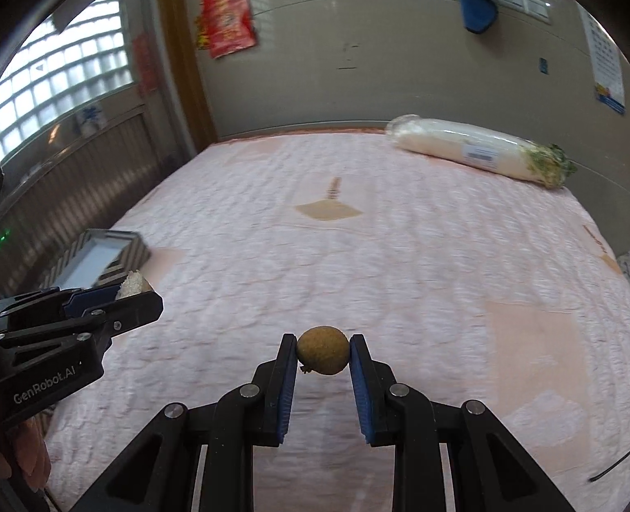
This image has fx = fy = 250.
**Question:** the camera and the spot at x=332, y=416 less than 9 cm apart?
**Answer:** no

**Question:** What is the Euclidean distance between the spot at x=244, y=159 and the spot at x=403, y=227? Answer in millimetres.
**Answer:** It's about 353 mm.

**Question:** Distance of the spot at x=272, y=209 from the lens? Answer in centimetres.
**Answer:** 29.1 cm or so.

